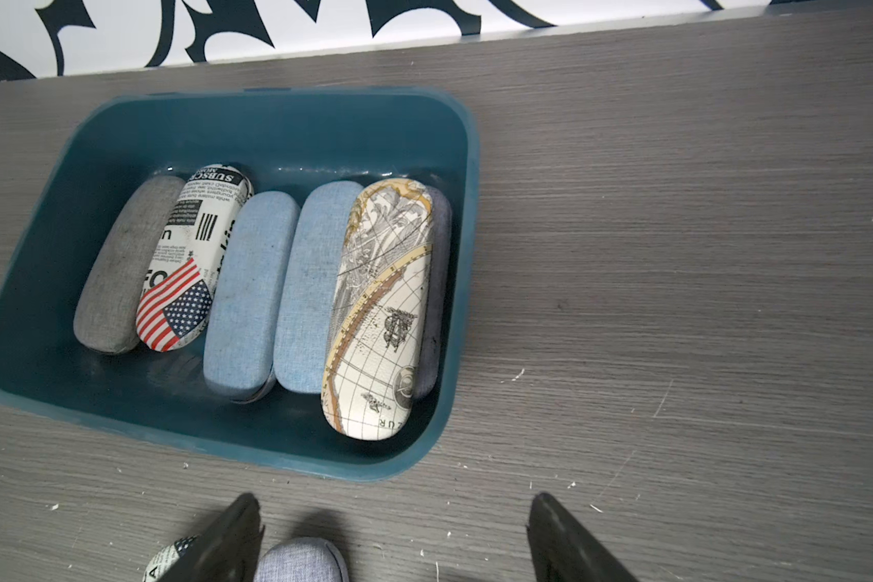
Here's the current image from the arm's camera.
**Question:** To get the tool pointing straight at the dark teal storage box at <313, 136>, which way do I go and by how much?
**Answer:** 7.6 centimeters to the left and 8.1 centimeters up in the tool frame.

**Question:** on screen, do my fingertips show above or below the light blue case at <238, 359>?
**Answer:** In the image, the fingertips are below the light blue case at <238, 359>.

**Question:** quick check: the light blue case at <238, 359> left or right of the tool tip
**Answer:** Left!

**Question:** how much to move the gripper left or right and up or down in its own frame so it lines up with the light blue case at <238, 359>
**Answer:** The in-plane displacement from the gripper axis to the light blue case at <238, 359> amounts to 11.8 centimeters to the left and 5.2 centimeters down.

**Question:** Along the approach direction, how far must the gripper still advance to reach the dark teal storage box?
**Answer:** Still 26.1 centimeters.

